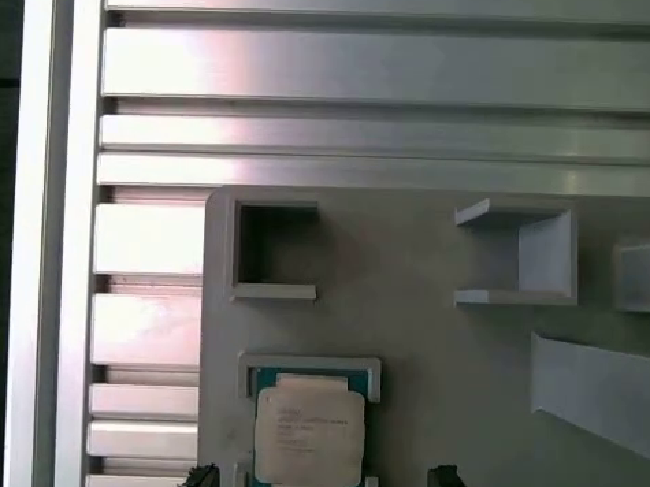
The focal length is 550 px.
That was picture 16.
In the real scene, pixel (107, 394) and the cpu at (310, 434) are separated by 3.6 inches, point to point.
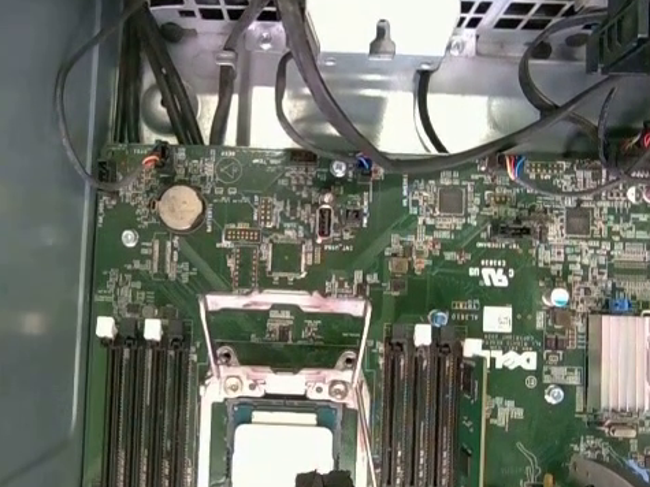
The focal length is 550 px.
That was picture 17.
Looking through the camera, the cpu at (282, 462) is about 9.0 inches away.
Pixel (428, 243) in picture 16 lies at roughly 9.3 inches from the camera.
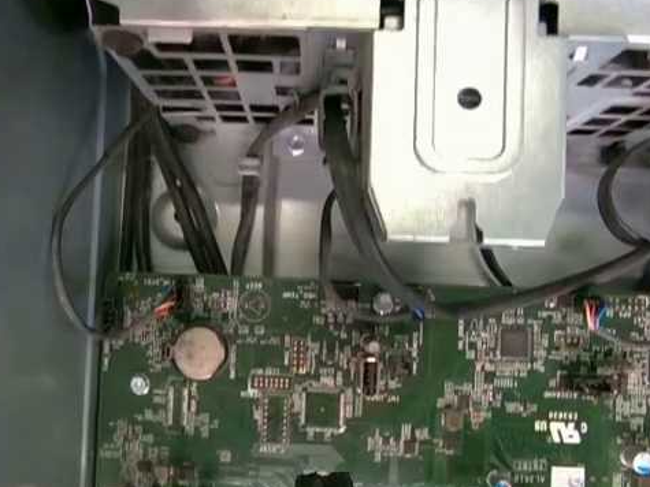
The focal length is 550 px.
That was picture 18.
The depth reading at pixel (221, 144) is 9.2 inches.
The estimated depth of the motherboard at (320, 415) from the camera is 8.2 inches.
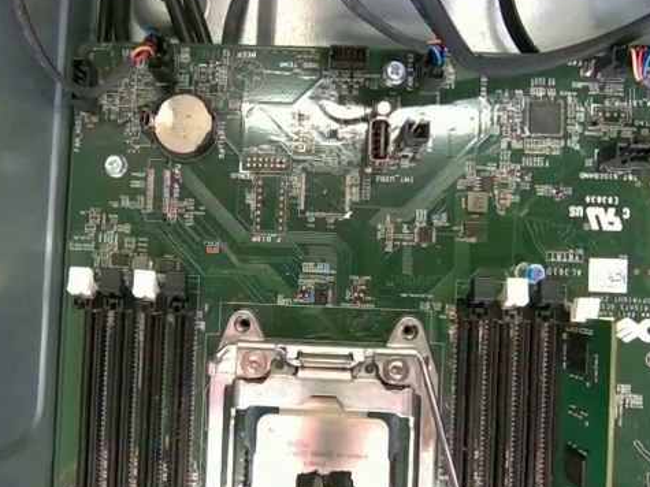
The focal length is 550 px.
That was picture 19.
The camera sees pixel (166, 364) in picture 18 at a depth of 8.2 inches.
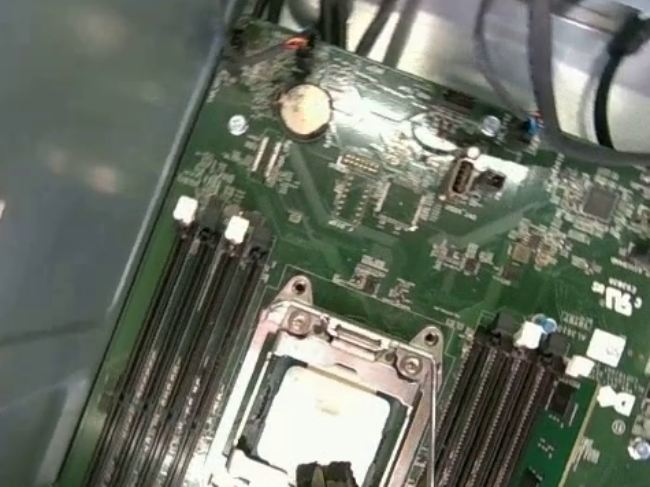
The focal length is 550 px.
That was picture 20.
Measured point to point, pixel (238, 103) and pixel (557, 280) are 5.7 inches apart.
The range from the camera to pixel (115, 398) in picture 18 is 8.1 inches.
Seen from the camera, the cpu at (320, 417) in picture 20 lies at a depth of 8.0 inches.
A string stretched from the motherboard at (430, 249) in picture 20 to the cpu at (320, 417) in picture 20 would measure 3.1 inches.
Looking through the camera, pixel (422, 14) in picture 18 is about 5.4 inches away.
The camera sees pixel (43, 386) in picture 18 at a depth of 6.5 inches.
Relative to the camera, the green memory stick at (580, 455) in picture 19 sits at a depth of 6.4 inches.
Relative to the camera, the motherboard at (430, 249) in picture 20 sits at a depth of 8.6 inches.
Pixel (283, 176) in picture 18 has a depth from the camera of 9.1 inches.
